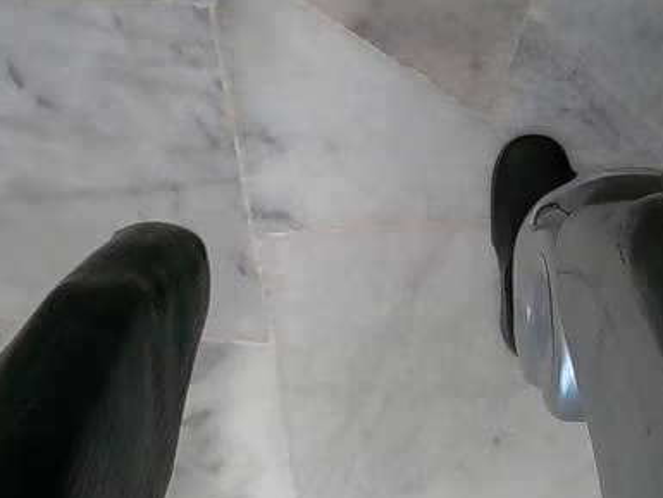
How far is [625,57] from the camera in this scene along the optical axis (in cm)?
56.5

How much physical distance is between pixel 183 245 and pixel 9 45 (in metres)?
0.66

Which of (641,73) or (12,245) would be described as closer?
(641,73)

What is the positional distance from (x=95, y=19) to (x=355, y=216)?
0.30 meters

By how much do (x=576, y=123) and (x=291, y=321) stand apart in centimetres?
31.3

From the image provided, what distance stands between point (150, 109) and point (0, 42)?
0.16 meters

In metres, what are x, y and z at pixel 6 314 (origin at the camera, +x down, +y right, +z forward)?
(0.064, -0.324, 0.724)

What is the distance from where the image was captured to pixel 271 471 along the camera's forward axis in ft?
2.31

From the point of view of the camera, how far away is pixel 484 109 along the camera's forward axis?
0.59m

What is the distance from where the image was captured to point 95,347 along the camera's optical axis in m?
0.07

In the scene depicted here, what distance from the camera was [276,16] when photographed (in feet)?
2.01

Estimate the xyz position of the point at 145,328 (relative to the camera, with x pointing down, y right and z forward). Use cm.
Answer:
(0.8, -2.0, 7.7)

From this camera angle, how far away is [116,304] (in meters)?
0.08

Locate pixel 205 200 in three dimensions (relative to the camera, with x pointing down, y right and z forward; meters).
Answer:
(-0.045, -0.116, 0.656)

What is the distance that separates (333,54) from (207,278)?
1.756 feet

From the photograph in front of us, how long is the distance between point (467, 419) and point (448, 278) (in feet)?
0.45

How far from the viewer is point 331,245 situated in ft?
2.11

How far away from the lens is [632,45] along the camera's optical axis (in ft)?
1.84

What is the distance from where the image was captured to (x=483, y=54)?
1.920 feet
